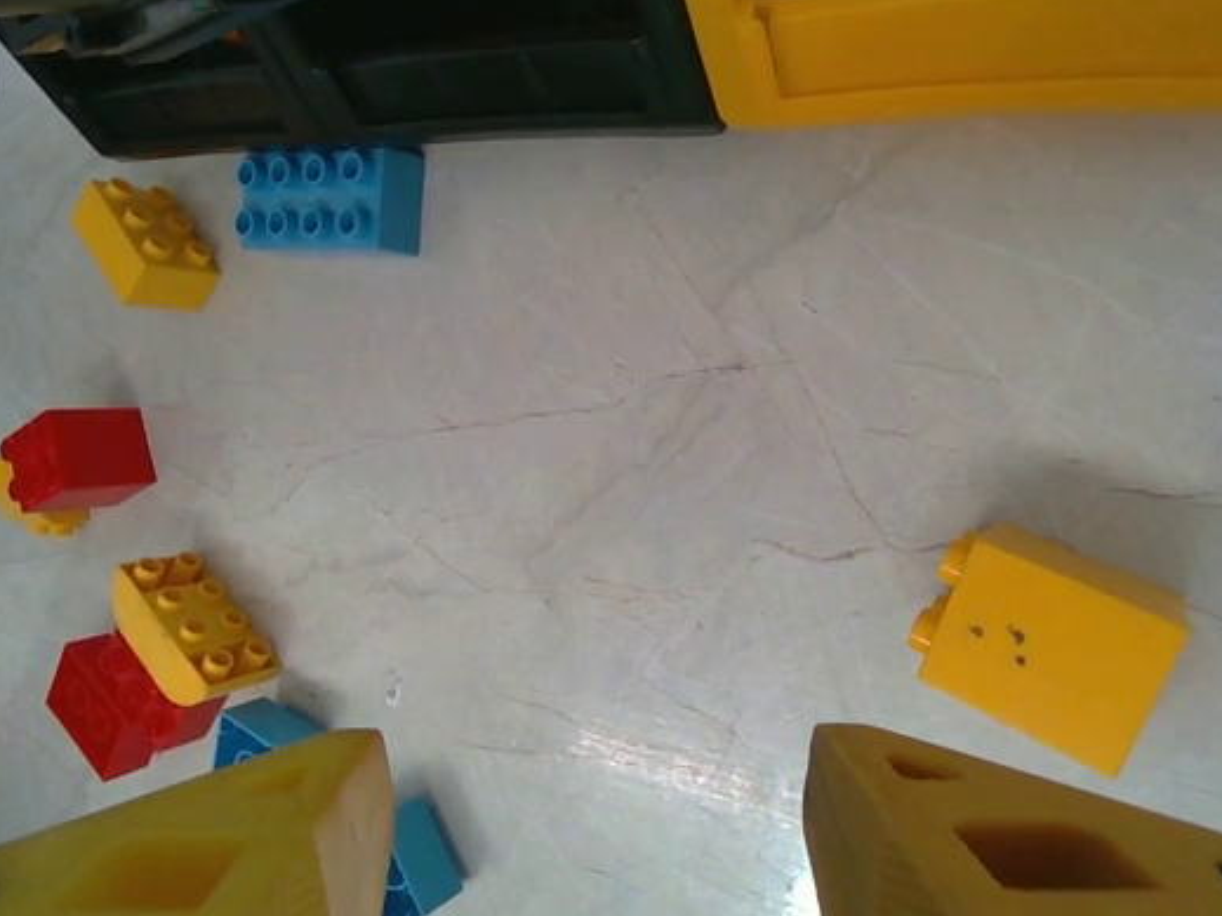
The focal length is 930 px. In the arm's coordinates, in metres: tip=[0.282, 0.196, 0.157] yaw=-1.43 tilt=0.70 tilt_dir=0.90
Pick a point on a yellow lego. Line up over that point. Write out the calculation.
Yellow lego: pixel (1051, 644)
Spot straight below the gripper: (906, 588)
Gap right in the image ≈ 0.033 m
Gap up in the image ≈ -0.005 m
Image right, in the arm's axes = (cos(yaw), sin(yaw)) = (cos(-1.43), sin(-1.43)) = (0.140, -0.990)
Image up, in the arm's axes = (-sin(yaw), cos(yaw)) = (0.990, 0.140)
Move = gap right × image right + gap up × image up = 0.033 × (0.140, -0.990) + (-0.005) × (0.990, 0.140) = (0.000, -0.033) m
Target = tip + move = (0.282, 0.196) + (0.000, -0.033) = (0.282, 0.163) m
Length of the move = √(0.000² + (-0.033)²) = 0.033 m
Lined up before the move (within 0.02 m)? 0.033 ≥ 0.02, so no
